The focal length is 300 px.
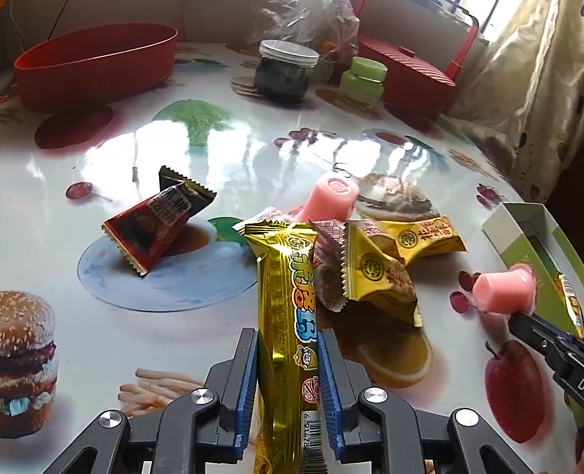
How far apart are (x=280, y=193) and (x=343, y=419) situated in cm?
17.2

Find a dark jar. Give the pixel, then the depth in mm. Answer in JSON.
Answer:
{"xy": [284, 73], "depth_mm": 312}

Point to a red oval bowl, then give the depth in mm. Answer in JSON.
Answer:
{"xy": [99, 63], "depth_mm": 212}

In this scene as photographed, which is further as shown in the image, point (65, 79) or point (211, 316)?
point (65, 79)

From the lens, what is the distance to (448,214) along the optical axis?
0.270 meters

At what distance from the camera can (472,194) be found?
318 mm

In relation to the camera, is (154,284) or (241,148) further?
(241,148)

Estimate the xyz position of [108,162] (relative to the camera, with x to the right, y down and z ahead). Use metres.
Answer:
(-0.139, -0.060, 0.198)

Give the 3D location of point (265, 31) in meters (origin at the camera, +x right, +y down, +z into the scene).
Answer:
(-0.037, -0.304, 0.373)

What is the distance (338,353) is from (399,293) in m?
0.071

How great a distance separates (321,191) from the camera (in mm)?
170

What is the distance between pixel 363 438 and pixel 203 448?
0.040 metres

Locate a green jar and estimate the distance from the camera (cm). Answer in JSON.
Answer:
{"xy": [363, 80], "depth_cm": 36.1}

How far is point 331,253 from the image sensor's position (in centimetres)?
16.4

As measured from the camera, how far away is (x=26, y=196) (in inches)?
6.19

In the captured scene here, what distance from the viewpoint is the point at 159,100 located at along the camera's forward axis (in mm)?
272

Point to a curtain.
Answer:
(548, 58)

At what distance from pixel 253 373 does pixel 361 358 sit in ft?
0.262

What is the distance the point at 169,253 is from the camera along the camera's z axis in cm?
16.3

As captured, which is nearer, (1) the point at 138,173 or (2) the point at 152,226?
(2) the point at 152,226

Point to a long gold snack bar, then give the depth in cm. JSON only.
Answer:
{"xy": [289, 320], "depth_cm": 11.1}

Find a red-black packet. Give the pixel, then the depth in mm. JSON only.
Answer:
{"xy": [153, 226], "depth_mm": 155}

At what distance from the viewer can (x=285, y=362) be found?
0.101 m
